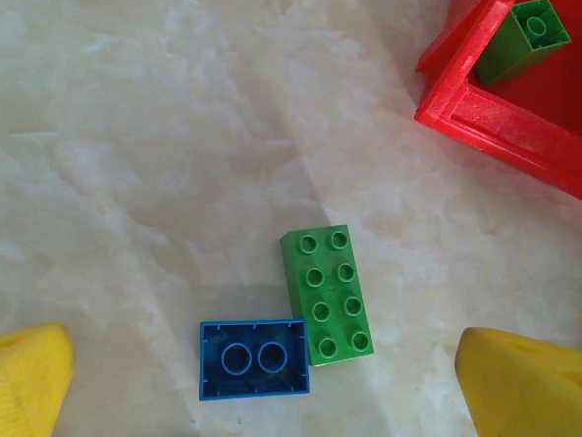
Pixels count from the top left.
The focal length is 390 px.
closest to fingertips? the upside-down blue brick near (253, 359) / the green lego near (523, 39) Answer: upside-down blue brick
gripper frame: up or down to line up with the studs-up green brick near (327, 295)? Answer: down
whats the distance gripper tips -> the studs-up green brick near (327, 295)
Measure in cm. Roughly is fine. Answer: 9
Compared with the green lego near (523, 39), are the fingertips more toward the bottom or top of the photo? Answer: bottom
